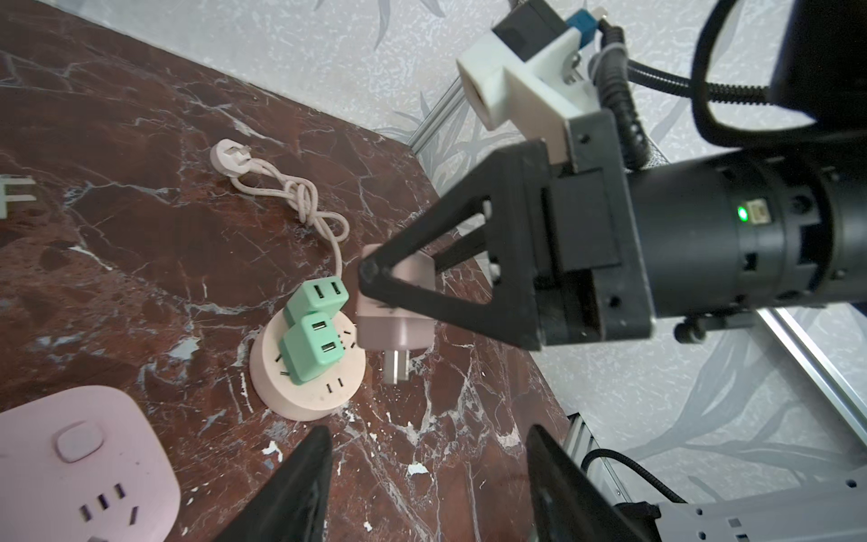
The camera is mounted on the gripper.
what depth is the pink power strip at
The pink power strip sits about 16cm away.
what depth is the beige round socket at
The beige round socket sits about 26cm away.
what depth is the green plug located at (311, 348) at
The green plug located at (311, 348) sits about 23cm away.
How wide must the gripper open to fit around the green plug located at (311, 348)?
Close to 5cm.
